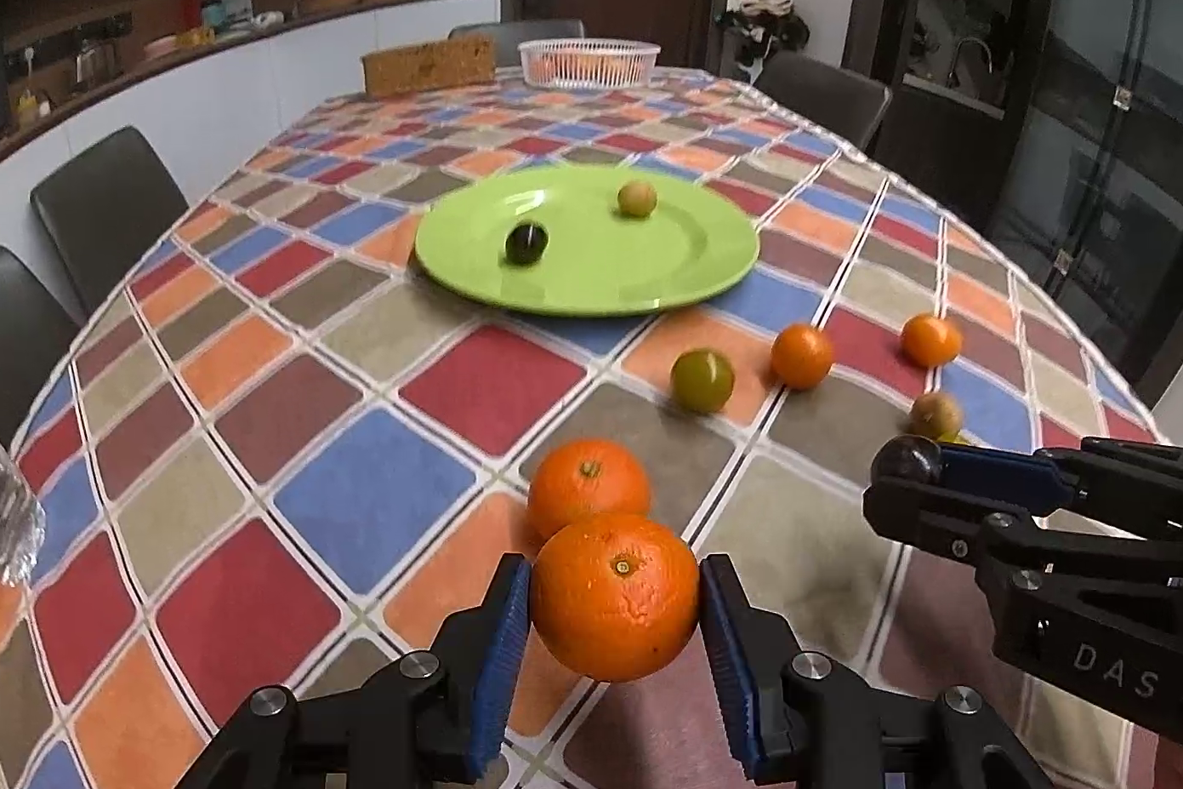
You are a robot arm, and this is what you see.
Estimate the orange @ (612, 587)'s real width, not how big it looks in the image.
around 0.036 m

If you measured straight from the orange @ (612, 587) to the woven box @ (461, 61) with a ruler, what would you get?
around 1.015 m

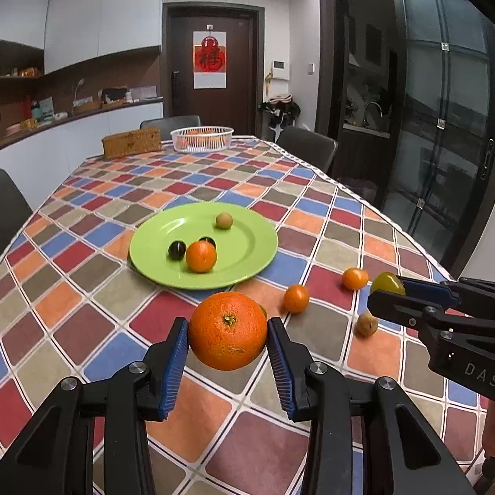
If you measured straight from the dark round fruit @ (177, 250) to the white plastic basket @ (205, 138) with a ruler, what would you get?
around 0.676 m

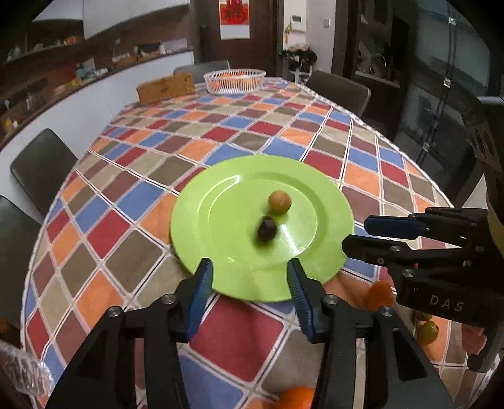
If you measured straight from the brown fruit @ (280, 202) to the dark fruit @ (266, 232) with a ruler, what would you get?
around 0.042 m

